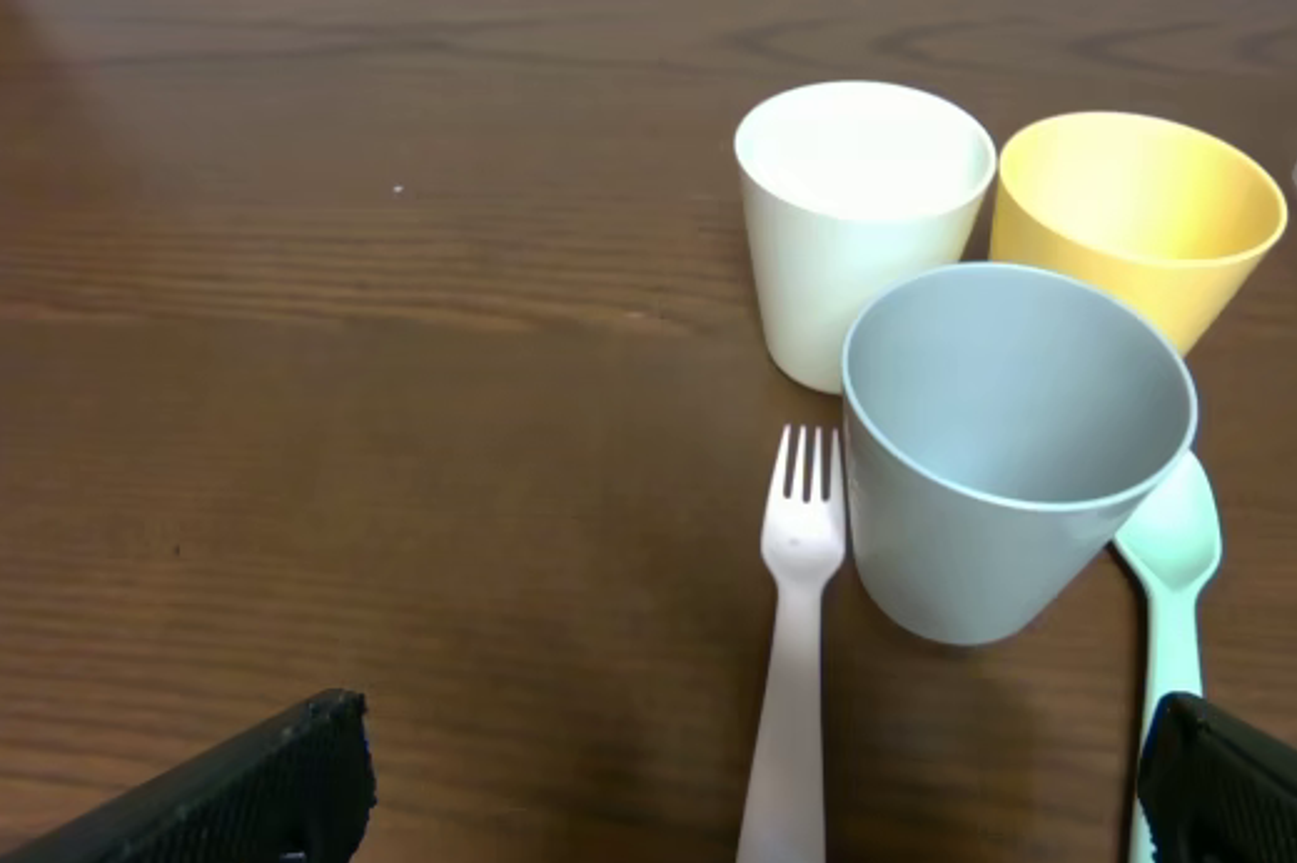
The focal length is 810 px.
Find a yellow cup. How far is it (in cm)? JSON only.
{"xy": [1141, 208], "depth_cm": 25.7}
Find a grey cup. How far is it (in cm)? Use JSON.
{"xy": [1018, 387], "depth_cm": 21.9}
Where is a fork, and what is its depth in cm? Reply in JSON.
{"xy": [779, 789], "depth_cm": 20.2}
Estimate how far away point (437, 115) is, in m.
0.419
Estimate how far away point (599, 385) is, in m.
0.295
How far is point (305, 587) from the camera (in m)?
0.243
